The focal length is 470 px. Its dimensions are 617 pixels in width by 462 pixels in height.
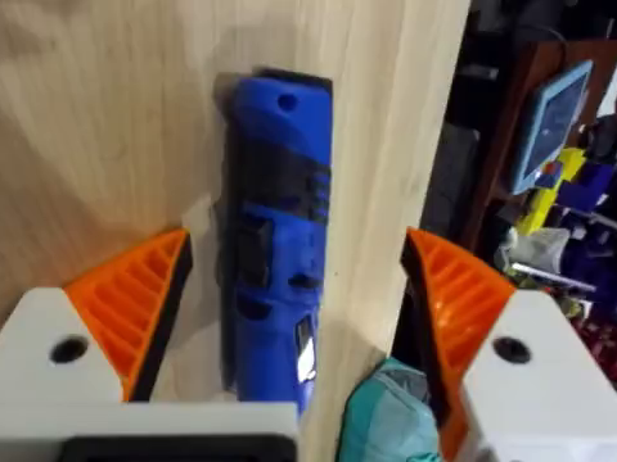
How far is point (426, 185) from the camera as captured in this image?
392 mm

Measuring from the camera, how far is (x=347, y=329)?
0.385 m

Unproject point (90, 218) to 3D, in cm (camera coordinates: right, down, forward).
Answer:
(-7.7, -0.4, 16.2)

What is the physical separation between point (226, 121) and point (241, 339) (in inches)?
4.13

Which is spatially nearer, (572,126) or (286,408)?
(286,408)

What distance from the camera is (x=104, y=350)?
14.3 centimetres

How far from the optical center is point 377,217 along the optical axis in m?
0.344

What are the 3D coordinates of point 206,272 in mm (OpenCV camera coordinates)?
(-49, 20, 222)

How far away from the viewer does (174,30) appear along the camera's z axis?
0.158 m

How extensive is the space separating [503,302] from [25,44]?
17.1cm

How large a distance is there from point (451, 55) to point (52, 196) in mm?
283

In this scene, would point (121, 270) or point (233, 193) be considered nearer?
point (121, 270)

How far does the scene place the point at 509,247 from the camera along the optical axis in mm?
1130

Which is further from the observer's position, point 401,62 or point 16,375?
point 401,62

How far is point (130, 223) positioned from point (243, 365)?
0.324 feet

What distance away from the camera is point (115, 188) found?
0.539ft

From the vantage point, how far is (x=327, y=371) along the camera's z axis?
39.1 cm

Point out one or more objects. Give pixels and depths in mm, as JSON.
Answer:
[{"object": "blue screwdriver", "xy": [279, 167], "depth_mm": 182}]
